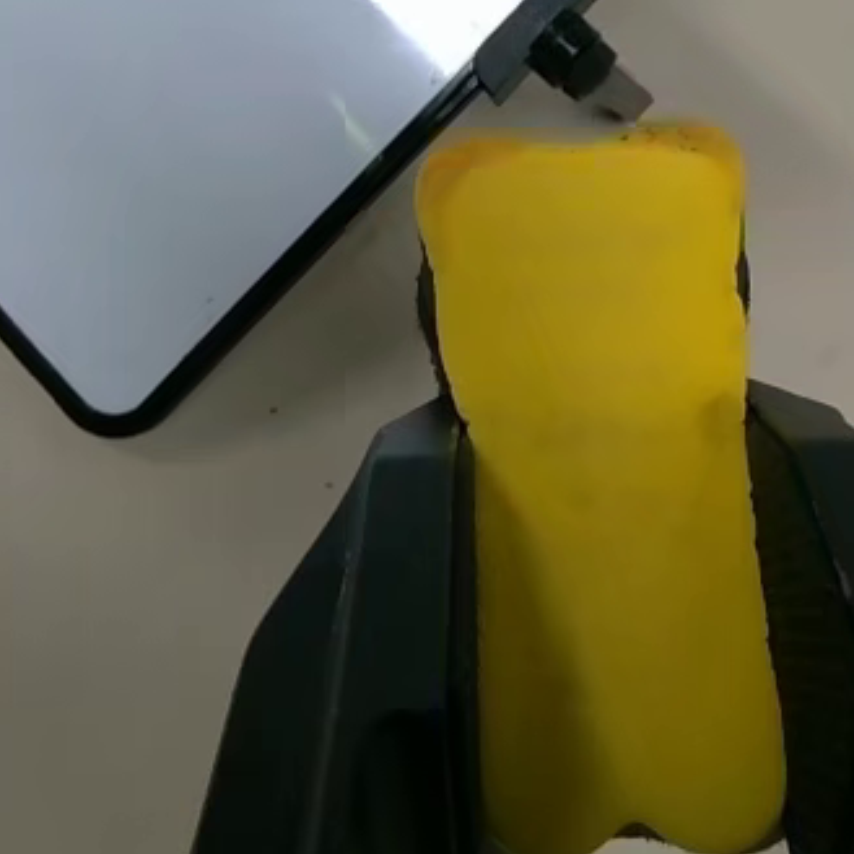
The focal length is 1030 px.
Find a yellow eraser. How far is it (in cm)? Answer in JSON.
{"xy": [603, 362], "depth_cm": 8.6}
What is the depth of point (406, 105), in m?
0.202
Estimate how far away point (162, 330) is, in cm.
20.7
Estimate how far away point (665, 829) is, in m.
0.076
